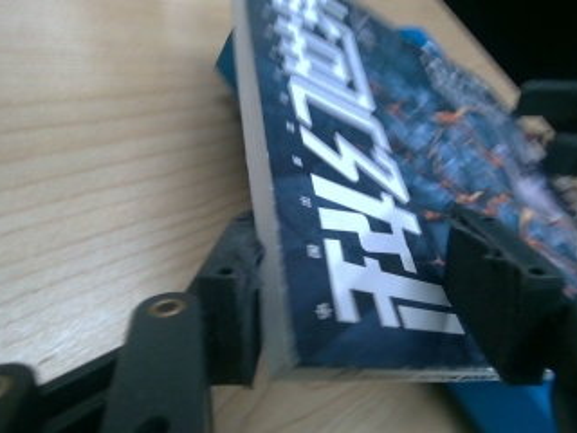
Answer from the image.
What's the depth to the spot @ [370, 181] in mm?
127 millimetres

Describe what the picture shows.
A black gripper is around a dark blue book or box with bold white lettering and colorful artwork, above a light wood surface with something bright blue underneath.

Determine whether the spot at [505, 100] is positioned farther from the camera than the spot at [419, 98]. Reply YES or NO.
YES

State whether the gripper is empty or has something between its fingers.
has something between its fingers

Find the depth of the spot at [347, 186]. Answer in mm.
120 millimetres

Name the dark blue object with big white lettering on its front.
a book or a flat box

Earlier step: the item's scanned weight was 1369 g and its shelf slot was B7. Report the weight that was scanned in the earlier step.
1369 g

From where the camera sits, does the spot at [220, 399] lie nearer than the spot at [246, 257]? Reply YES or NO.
NO

